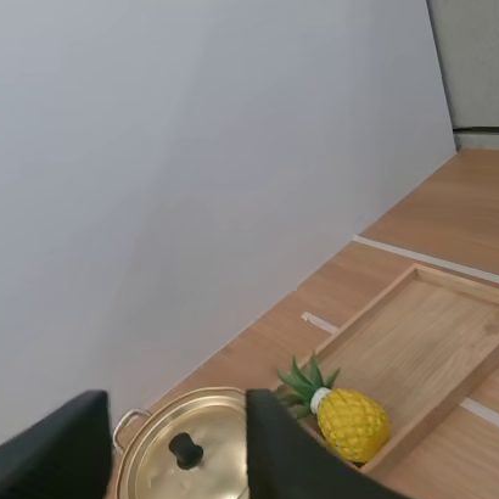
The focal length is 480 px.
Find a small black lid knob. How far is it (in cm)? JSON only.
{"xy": [188, 452], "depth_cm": 44.0}
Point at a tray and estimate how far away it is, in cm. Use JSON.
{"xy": [422, 345], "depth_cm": 52.3}
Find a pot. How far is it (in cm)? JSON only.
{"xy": [183, 488], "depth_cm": 43.4}
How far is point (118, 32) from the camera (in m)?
0.497
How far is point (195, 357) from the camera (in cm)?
67.4
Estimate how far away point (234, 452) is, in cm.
44.2
